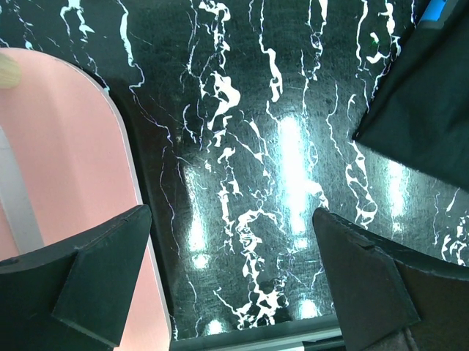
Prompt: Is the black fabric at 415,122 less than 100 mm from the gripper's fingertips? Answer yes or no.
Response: No.

